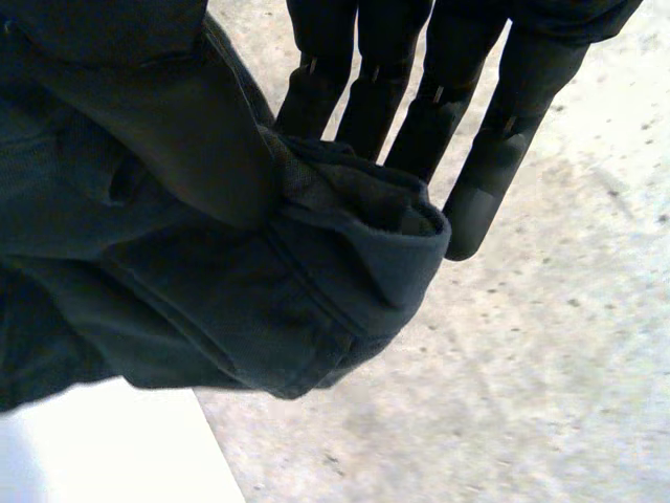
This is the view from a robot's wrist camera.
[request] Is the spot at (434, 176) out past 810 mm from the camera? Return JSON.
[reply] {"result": false}
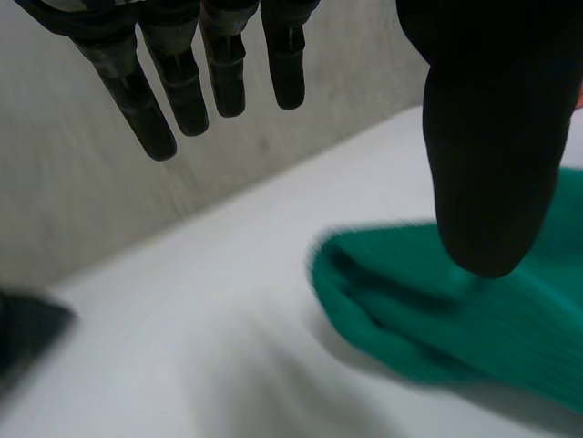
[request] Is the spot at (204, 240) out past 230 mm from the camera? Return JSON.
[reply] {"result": true}
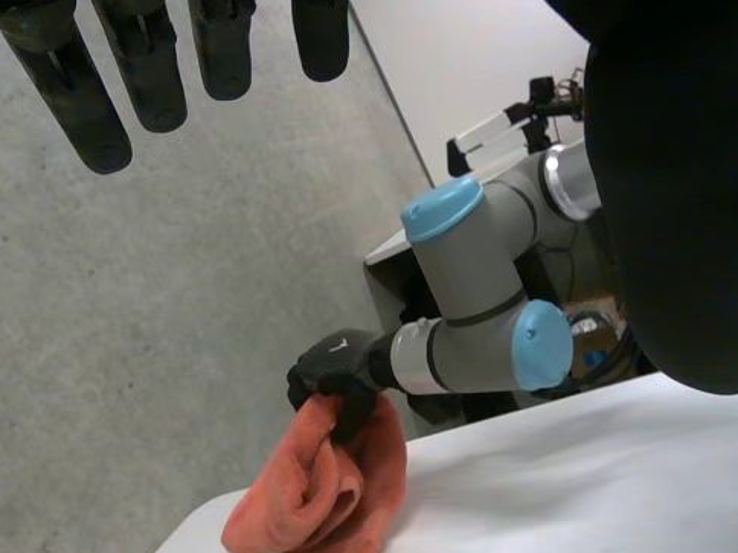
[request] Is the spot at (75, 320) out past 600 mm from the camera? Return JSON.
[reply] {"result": true}
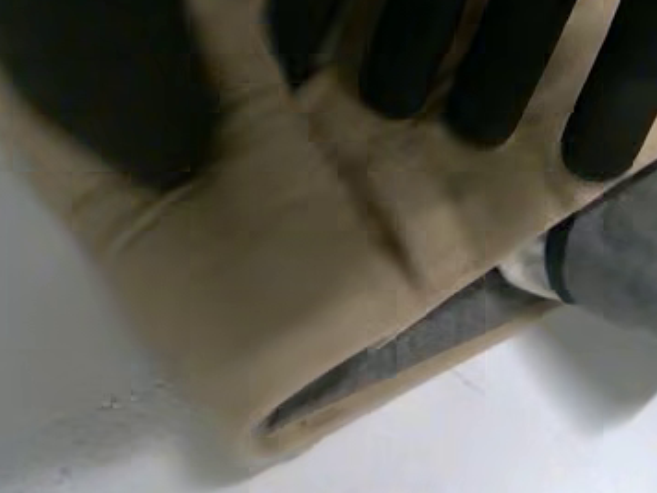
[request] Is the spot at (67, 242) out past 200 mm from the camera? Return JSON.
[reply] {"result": false}
